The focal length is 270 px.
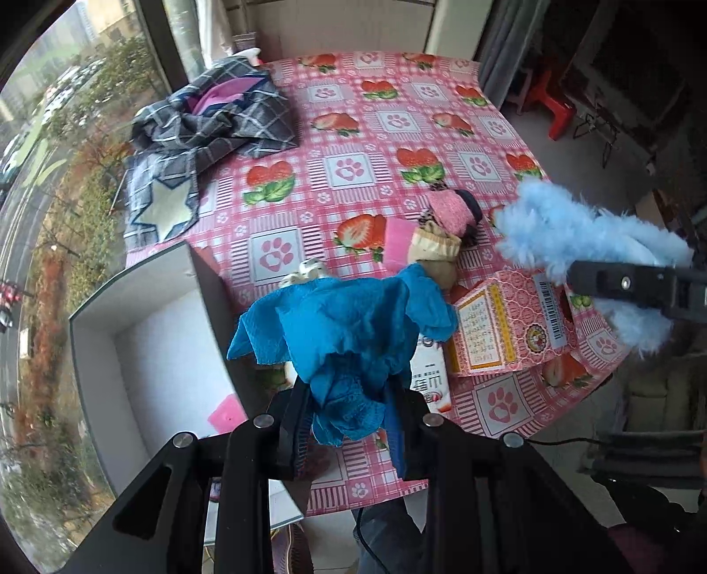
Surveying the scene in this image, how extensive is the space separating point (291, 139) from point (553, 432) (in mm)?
1306

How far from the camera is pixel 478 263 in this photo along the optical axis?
1.134ft

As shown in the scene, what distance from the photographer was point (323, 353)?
89 mm

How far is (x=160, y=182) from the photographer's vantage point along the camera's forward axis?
0.31 m

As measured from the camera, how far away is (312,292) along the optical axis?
0.325ft

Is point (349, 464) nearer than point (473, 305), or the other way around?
point (473, 305)

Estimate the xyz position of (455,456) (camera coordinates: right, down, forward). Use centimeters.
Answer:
(3.0, 4.3, 6.1)

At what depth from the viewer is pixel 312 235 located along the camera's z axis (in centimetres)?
34.6

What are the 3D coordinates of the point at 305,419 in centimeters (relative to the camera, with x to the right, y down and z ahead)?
(-1.4, 4.1, 8.6)

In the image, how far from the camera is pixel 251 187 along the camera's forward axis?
0.36 m

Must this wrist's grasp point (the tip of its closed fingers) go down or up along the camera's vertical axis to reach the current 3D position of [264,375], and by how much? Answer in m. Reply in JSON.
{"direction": "down", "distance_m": 0.051}

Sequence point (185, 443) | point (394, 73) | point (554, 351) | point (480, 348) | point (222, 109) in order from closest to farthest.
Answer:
point (185, 443), point (554, 351), point (480, 348), point (222, 109), point (394, 73)

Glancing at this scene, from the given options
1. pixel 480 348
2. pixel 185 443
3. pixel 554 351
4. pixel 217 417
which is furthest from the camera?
pixel 217 417

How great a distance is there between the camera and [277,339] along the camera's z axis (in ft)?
0.33

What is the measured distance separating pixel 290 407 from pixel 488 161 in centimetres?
52.6

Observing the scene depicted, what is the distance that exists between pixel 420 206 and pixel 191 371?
38.1 cm

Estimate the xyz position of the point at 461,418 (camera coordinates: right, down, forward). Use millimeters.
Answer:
(138, 141, 283)

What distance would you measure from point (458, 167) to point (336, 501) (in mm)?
520

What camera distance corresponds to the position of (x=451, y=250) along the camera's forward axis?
28.2cm

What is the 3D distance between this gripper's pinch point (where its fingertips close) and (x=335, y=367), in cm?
3.9

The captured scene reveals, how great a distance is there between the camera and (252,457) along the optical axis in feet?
0.20

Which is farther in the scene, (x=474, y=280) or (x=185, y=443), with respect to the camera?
(x=474, y=280)

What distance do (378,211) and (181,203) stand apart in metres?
0.30

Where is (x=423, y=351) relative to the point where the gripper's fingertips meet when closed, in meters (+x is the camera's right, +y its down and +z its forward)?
(0.072, 0.012, 0.114)

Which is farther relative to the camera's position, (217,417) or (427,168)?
(427,168)

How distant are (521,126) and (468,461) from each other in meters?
2.12

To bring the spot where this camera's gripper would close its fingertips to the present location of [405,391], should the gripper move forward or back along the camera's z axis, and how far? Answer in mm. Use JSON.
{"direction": "back", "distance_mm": 35}
